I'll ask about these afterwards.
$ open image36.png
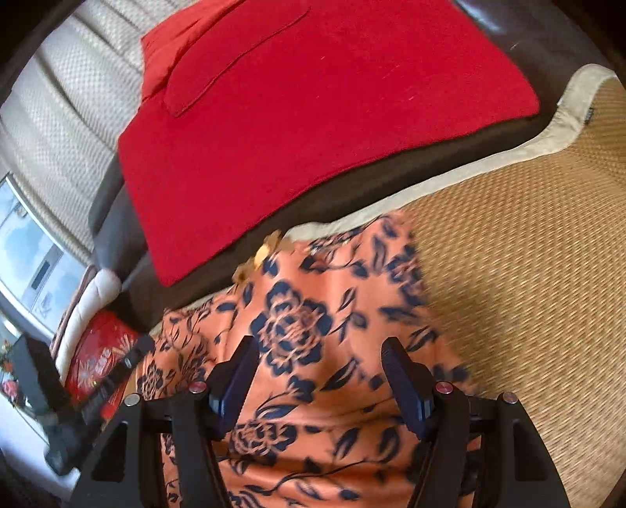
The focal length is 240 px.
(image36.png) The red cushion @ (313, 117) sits 264 mm from the camera.
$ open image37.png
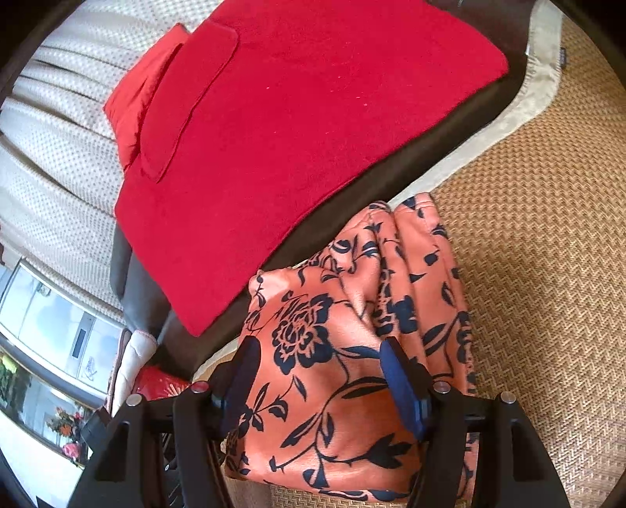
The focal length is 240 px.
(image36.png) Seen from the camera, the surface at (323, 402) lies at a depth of 141 mm.
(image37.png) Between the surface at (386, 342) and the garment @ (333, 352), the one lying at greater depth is the garment @ (333, 352).
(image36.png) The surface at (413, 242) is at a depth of 186 mm.
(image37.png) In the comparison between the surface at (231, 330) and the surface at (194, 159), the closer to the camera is the surface at (194, 159).
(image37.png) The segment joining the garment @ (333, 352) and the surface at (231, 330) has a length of 457 mm.
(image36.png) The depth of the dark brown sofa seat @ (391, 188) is 281 mm.
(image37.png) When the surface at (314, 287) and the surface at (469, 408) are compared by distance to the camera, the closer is the surface at (469, 408).
